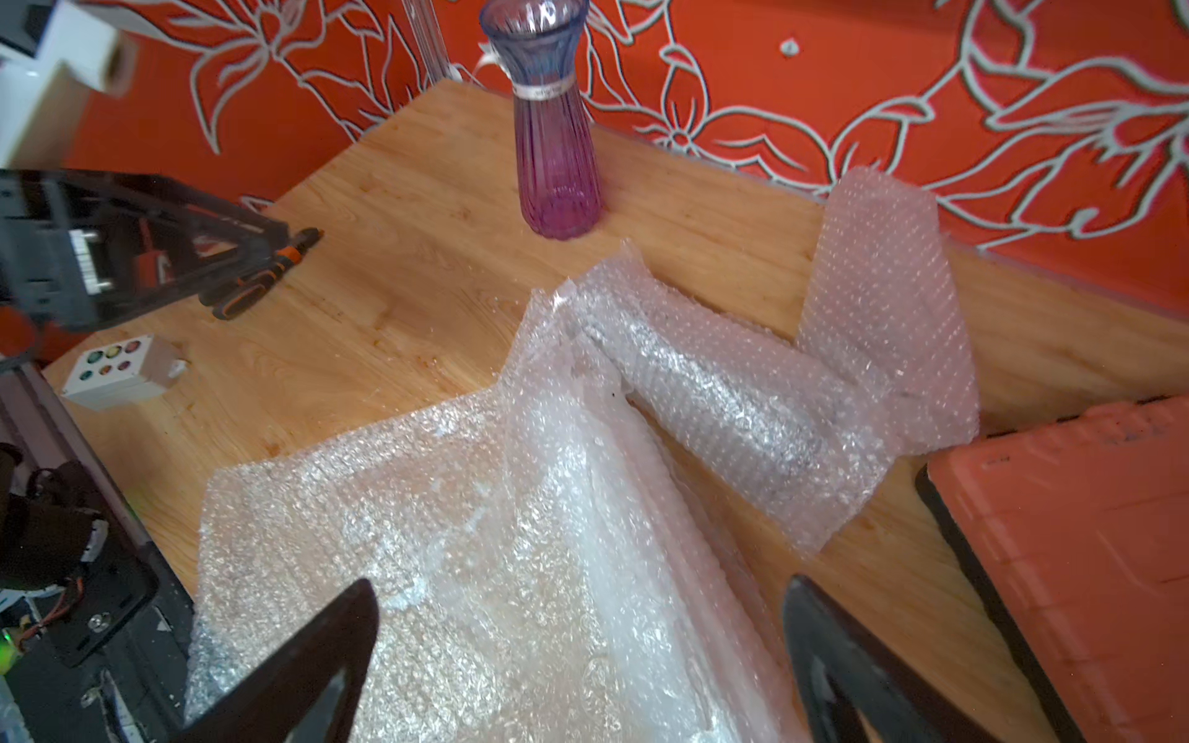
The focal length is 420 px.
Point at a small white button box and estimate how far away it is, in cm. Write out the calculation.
Location: (122, 373)
Edge pixels: (114, 343), (130, 403)
Apparent size = √((130 - 114)² + (403 - 343)²) = 62 px
Physical size ≈ 6.5 cm
Distance = focal length · physical size / apparent size = 420 · 6.5 / 62 = 44.0 cm
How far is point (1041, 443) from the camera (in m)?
0.306
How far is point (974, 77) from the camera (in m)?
0.422
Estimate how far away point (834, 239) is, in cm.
40.2
